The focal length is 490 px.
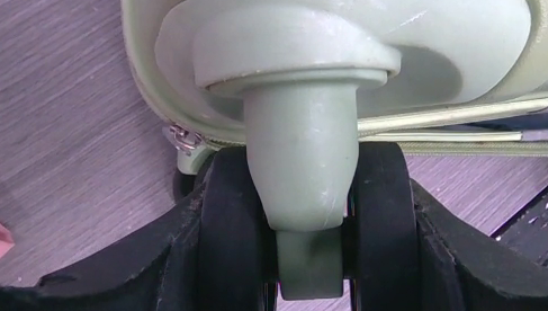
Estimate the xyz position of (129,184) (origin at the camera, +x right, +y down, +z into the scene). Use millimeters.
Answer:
(-91, 18, 320)

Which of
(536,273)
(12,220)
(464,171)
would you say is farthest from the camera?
(464,171)

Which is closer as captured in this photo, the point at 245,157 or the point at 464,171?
the point at 245,157

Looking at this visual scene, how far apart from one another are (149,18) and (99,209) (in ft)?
0.773

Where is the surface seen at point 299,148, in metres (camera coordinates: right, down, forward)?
(0.006, -0.002, 0.100)

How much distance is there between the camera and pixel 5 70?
30.2 centimetres

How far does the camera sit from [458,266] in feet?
0.249

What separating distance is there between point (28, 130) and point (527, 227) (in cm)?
37.0

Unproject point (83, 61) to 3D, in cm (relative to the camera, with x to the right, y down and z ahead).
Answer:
(-11.8, -5.9, 31.0)

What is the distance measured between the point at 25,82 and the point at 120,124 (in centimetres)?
6.0

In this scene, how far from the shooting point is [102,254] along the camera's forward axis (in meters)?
0.089

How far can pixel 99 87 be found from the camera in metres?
0.313

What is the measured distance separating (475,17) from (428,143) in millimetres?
144

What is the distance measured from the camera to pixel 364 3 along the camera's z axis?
9.4 centimetres

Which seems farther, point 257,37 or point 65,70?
point 65,70

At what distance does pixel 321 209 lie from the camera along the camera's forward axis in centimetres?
10.3

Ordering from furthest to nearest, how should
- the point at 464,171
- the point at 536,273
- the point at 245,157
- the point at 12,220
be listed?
1. the point at 464,171
2. the point at 12,220
3. the point at 245,157
4. the point at 536,273

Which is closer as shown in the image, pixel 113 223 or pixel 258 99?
pixel 258 99

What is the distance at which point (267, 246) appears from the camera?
0.364ft

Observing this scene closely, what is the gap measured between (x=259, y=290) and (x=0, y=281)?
0.262 m

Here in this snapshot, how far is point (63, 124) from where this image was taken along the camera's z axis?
1.017 feet

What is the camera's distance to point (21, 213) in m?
0.308

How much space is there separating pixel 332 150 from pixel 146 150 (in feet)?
0.783
